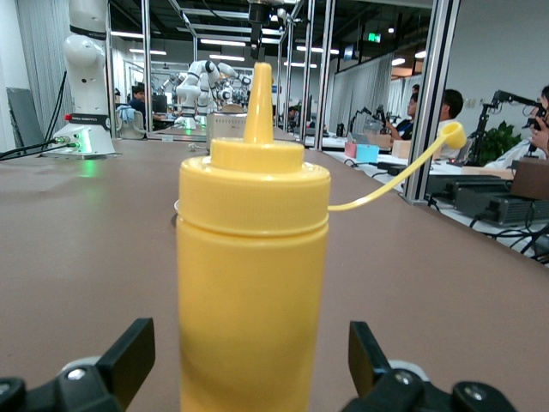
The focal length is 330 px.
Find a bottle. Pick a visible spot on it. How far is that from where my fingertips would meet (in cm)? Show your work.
Where the fingertips would meet: at (254, 328), depth ≈ 16.4 cm
Bottle: at (252, 215), depth ≈ 11.7 cm
Forward = object depth - fingertip depth = 11.7 - 16.4 = -4.7 cm
Right of the fingertips ≈ 0.2 cm
Down from the fingertips ≈ -5.7 cm
Distance = sqrt(forward^2 + right^2 + down^2) = sqrt((-4.7)^2 + 0.2^2 + (-5.7)^2) = 7.4 cm
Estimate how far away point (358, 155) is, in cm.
165.6
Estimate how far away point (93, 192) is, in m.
0.703
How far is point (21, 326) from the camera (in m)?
0.275
